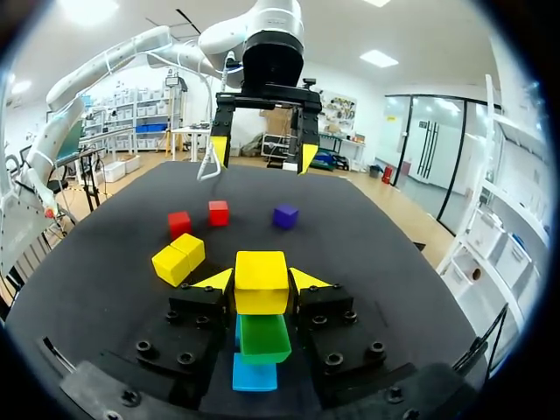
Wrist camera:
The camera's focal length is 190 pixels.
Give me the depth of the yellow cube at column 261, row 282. 0.09 metres.
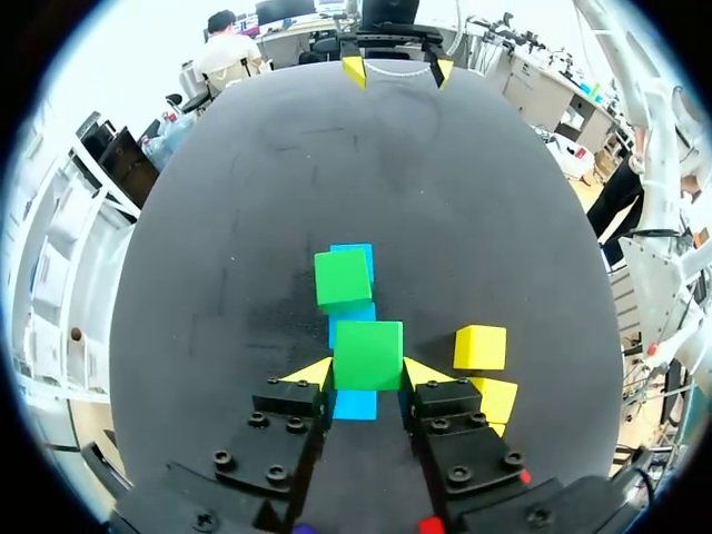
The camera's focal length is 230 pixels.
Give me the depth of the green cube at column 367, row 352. 0.10 metres.
